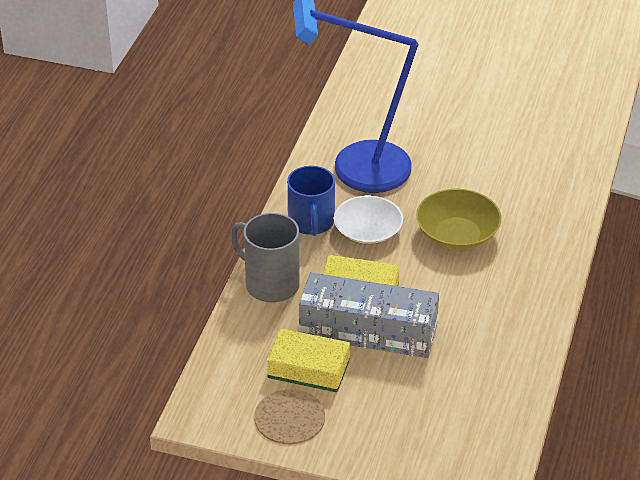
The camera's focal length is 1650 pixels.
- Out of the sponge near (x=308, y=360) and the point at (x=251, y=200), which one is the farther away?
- The point at (x=251, y=200)
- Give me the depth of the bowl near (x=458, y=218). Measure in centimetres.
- 263 centimetres
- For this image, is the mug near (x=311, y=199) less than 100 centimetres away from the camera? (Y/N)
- N
